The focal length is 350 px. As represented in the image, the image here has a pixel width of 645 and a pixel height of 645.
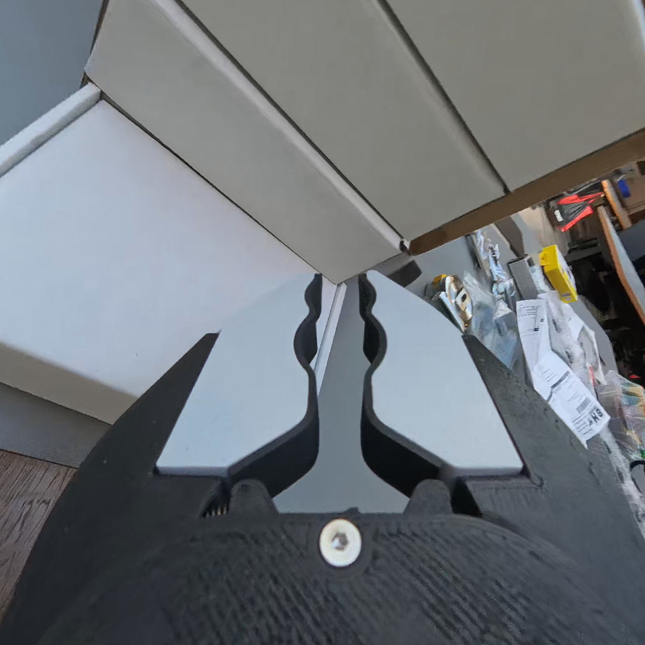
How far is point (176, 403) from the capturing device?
7.8 centimetres

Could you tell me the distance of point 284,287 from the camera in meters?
0.115

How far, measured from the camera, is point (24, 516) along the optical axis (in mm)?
743

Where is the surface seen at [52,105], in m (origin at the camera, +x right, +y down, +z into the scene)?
(-0.179, -0.146, 0.235)

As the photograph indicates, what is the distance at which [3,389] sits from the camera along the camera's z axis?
0.632 ft

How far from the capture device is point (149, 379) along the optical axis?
5.39 inches

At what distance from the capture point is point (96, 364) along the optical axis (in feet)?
0.418

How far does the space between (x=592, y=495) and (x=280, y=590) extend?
0.052 meters

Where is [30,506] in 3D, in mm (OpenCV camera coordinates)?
(-563, 350, 751)

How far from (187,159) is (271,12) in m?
0.076

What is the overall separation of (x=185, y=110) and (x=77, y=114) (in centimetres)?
4.2

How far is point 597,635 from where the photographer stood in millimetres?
43

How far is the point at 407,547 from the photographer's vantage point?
0.169 feet

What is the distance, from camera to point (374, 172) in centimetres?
15.2

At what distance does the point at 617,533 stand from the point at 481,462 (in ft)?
0.068

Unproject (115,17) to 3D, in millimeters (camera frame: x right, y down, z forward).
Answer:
(-73, -109, 122)

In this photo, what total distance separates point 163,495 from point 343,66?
13.8cm

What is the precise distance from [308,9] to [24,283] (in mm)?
128
